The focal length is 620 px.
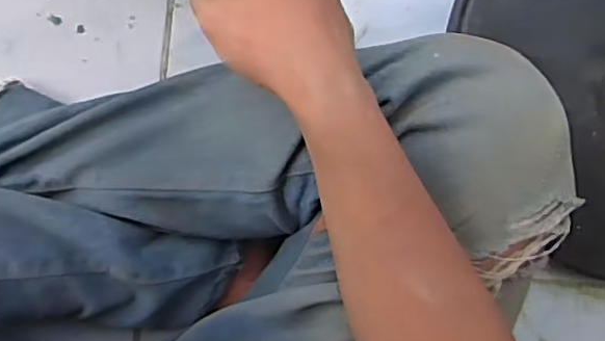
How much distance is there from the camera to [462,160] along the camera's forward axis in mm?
351

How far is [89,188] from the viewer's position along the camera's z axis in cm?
45.1

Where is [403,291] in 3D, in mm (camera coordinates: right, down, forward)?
(52, 62, 318)

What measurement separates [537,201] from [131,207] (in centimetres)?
27.1

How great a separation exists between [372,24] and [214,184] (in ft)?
0.76

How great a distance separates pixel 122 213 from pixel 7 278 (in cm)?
8.0

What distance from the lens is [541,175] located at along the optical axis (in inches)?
13.85

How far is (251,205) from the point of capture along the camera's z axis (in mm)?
402

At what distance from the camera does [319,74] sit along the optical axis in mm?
303

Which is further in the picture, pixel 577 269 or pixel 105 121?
pixel 577 269

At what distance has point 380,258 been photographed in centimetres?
31.7

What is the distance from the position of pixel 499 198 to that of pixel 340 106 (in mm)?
117

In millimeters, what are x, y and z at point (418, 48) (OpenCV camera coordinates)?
(70, -74, 370)

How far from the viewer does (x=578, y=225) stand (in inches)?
22.32

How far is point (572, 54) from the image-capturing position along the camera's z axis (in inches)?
20.81

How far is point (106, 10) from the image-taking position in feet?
1.72

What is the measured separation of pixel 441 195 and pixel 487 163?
3.2 centimetres

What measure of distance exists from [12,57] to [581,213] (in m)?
0.51

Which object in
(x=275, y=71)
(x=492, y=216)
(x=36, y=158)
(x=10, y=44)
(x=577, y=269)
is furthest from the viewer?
(x=577, y=269)

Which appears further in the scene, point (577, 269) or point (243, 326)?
point (577, 269)

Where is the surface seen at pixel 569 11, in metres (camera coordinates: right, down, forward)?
(0.234, -0.139, 0.527)

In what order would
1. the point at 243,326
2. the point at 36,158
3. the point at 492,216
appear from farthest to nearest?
1. the point at 36,158
2. the point at 243,326
3. the point at 492,216

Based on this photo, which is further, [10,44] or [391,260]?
[10,44]
